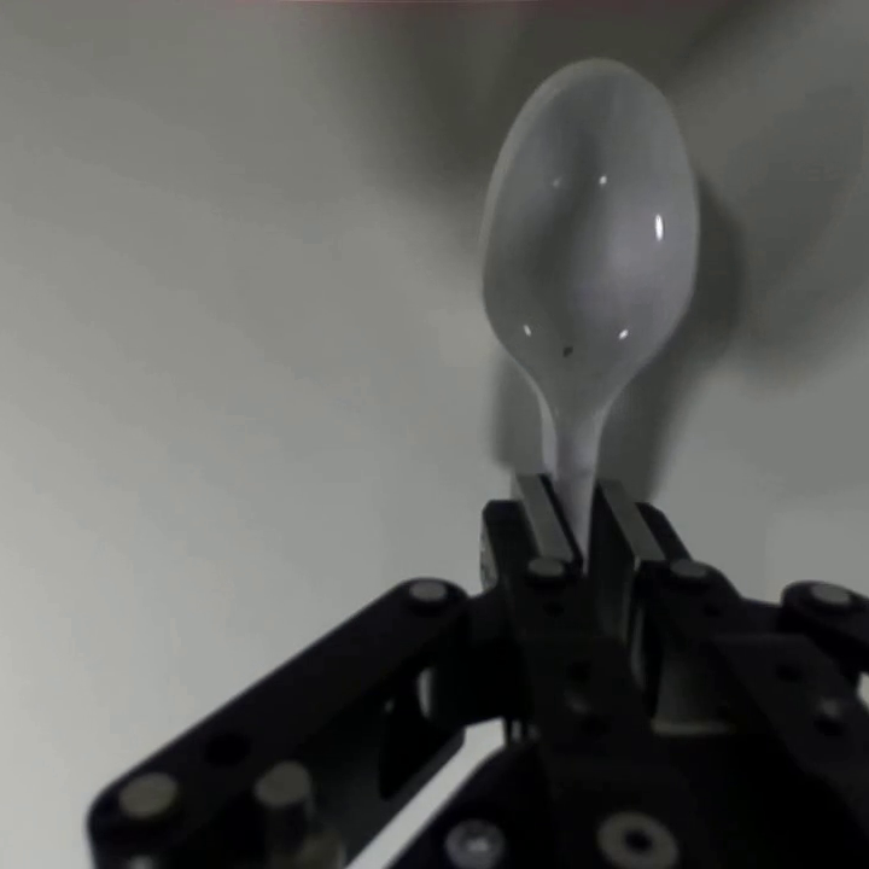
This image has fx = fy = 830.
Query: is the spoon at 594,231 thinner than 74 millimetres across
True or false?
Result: true
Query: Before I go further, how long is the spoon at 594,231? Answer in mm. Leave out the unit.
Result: 78
